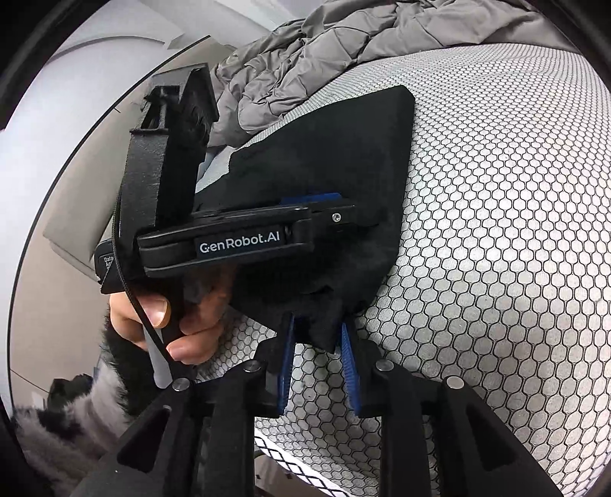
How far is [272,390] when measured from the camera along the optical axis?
0.247 ft

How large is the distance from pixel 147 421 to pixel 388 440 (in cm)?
7.6

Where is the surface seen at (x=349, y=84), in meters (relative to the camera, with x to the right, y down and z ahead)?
(0.089, -0.427, 0.449)

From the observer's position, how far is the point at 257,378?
7.9 cm

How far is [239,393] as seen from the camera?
0.068 meters

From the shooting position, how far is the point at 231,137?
0.712 m

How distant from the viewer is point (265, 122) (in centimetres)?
65.3

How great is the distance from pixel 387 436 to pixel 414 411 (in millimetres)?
13

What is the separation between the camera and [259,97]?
0.672 meters

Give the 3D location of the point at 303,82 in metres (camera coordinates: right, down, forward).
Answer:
(-0.026, -0.541, 0.565)

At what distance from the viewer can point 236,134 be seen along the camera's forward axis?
699 millimetres

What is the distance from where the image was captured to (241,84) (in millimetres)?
742

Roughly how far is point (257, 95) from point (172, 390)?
896mm

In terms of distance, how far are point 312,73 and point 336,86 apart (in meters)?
0.132

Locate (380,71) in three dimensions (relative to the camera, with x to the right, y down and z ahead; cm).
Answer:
(15.1, -42.5, 38.5)

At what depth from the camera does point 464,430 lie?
0.150 feet

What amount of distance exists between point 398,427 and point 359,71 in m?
0.698

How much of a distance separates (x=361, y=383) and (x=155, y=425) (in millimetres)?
75
